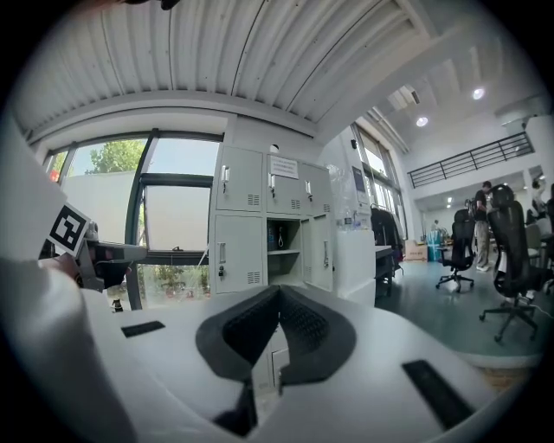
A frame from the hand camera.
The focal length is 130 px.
less depth (the surface at 362,132 vs the surface at 164,267)	the surface at 164,267
less depth (the surface at 294,182 vs the surface at 258,219)	the surface at 258,219
less depth (the surface at 332,138 vs the surface at 385,141)	the surface at 332,138
range to the surface at 226,136	1.176 meters
